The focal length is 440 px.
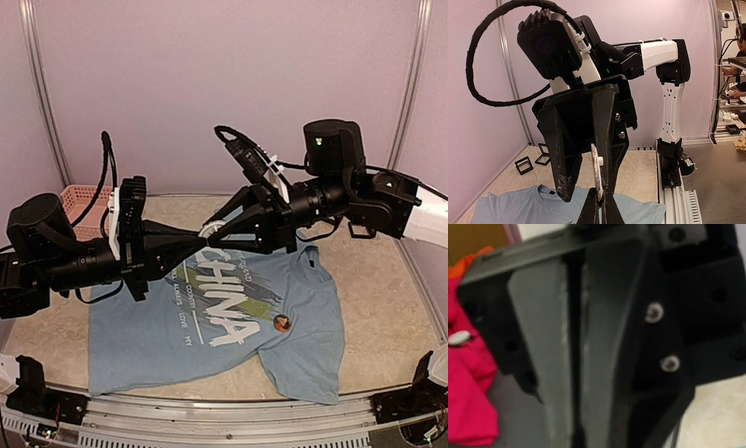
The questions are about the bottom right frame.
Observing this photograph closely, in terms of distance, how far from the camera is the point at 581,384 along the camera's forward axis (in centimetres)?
10.8

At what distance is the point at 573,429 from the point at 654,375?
1.90 inches

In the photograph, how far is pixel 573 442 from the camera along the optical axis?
10.0 centimetres

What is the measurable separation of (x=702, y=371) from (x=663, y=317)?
39 millimetres

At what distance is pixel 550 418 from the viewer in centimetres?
10.5

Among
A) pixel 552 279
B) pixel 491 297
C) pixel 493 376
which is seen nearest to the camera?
pixel 552 279

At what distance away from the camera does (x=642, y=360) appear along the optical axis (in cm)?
13.9

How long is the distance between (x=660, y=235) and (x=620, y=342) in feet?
0.174

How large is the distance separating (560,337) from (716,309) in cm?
6.2

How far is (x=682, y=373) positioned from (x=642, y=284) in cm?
4.0

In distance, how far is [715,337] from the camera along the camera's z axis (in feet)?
0.495

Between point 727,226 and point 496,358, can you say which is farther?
point 496,358

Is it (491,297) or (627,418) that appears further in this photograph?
(491,297)

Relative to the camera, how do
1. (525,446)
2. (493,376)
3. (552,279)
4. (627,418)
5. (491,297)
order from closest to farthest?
(627,418), (552,279), (491,297), (525,446), (493,376)

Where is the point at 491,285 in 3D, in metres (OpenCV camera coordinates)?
(-0.036, -0.017, 0.147)

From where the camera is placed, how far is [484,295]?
15.0cm

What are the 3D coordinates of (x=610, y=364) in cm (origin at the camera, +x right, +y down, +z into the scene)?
(0.3, 0.7, 10.6)

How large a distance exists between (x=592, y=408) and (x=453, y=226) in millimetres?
1628

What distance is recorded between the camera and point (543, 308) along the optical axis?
4.83 inches

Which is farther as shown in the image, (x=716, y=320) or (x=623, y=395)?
(x=716, y=320)

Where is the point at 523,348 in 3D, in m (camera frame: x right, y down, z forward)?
(-0.027, 0.005, 0.166)

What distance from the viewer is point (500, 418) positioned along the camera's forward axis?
0.661m

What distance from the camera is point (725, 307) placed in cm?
14.8
